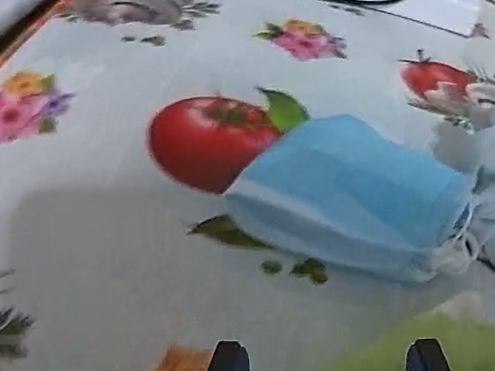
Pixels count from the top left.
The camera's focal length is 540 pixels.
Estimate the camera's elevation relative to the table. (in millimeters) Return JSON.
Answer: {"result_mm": 163}
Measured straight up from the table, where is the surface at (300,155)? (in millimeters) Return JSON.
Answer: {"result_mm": 25}
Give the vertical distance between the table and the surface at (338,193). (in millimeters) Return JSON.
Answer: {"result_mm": 25}
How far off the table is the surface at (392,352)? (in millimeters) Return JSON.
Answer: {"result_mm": 33}
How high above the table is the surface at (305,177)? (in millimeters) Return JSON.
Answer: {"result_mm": 24}
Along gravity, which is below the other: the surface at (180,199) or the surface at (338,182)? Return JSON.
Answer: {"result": "surface at (180,199)"}
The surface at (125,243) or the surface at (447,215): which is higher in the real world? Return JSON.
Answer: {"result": "surface at (447,215)"}
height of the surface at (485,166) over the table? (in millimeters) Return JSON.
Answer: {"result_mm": 33}
